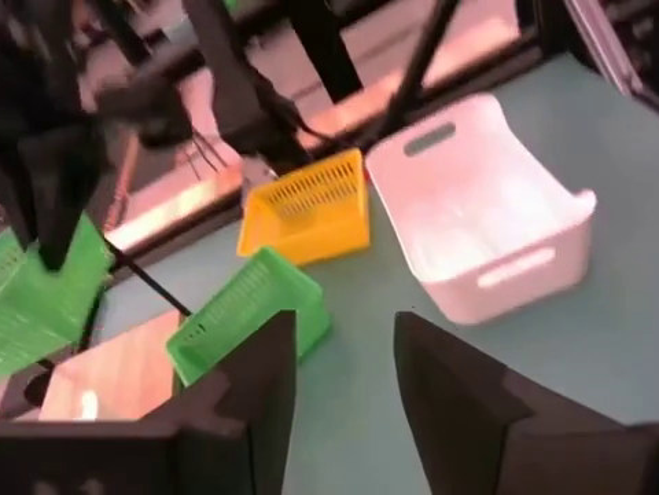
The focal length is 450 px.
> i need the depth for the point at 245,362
about 7.5 cm
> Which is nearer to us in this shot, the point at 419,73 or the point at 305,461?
the point at 305,461
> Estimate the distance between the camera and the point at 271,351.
about 8.1 cm
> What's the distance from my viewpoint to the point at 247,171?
about 67.9 cm
